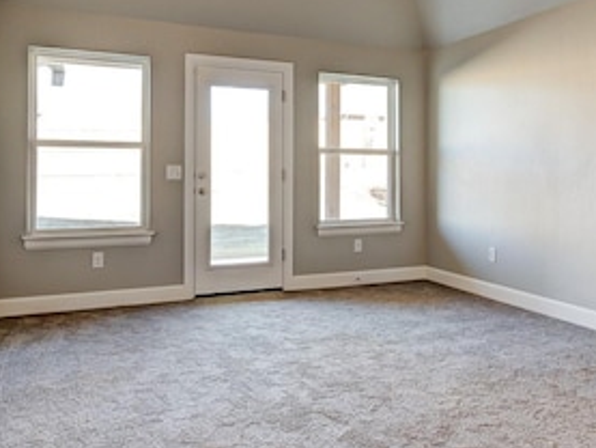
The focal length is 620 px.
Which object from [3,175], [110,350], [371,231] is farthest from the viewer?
[371,231]

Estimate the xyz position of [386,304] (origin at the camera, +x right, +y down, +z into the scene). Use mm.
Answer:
(763, 658, 5160)

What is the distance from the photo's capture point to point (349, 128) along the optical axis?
6.03 meters

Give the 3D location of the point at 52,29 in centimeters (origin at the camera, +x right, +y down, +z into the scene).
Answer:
(-187, -154, 503)

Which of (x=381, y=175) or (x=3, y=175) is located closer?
(x=3, y=175)

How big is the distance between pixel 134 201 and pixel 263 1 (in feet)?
6.61

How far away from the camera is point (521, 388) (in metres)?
3.11

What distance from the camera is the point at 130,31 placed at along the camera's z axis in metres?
5.25

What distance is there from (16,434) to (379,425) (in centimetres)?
152

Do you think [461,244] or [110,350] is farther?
[461,244]

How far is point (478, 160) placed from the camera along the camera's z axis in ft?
17.7

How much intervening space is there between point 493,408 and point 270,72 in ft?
12.3

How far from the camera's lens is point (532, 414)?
278 centimetres

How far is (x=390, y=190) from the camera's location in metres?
6.21

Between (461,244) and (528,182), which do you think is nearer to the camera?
(528,182)

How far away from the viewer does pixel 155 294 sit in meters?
5.47

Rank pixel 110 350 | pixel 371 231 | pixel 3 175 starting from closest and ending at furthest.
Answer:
pixel 110 350
pixel 3 175
pixel 371 231

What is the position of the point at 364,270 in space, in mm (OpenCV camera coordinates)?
(689, 438, 6088)

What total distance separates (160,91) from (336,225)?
199 centimetres

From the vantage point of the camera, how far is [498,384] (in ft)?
10.5

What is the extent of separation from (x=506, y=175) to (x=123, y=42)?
3.37 m

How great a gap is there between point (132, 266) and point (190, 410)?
2.57 m

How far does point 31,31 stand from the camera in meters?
4.99
